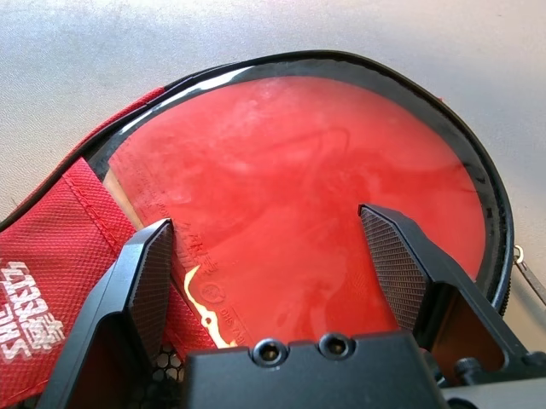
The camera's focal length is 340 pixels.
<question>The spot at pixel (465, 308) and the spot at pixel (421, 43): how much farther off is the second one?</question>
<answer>0.130m.</answer>
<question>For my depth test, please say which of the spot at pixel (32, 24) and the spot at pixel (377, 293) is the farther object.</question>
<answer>The spot at pixel (32, 24).</answer>
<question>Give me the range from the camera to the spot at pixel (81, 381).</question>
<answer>0.061m.</answer>
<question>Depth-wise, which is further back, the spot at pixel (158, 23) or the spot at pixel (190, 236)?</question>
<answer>The spot at pixel (158, 23).</answer>
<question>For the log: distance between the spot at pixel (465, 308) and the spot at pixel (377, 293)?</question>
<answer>0.042m.</answer>
